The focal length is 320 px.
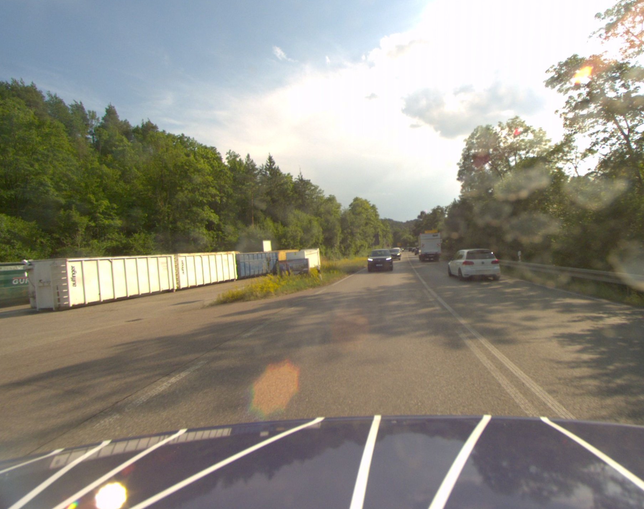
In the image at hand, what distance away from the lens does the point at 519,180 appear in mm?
16908

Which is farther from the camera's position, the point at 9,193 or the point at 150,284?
the point at 9,193

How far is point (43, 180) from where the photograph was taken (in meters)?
37.4

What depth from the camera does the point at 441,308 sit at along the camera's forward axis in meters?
8.29

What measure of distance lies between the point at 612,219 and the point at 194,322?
1477 centimetres

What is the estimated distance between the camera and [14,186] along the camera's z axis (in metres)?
39.4

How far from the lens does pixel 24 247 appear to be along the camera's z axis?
114 ft

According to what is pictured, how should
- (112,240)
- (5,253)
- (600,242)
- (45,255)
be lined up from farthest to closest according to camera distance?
(112,240) > (45,255) > (5,253) > (600,242)

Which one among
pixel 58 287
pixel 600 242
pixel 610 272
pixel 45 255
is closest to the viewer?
pixel 610 272

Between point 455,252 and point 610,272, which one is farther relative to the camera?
point 455,252

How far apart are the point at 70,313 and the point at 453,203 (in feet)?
118

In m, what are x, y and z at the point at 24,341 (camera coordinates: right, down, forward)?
(-9.14, 2.72, 12.11)

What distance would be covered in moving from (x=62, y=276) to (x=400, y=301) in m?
17.0

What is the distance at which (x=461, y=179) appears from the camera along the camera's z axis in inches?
1308

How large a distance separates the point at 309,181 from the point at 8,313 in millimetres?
56718

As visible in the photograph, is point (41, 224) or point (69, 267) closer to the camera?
point (69, 267)

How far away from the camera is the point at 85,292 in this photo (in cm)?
1887

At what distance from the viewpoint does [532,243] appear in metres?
17.2

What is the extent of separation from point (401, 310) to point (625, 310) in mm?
5455

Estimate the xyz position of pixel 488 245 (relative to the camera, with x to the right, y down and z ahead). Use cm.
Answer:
(1244, -66, 2221)

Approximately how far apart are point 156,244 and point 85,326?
1265 inches

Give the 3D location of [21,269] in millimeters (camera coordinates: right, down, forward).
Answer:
(-17136, 874, 22544)

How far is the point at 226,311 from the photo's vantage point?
12.4 meters
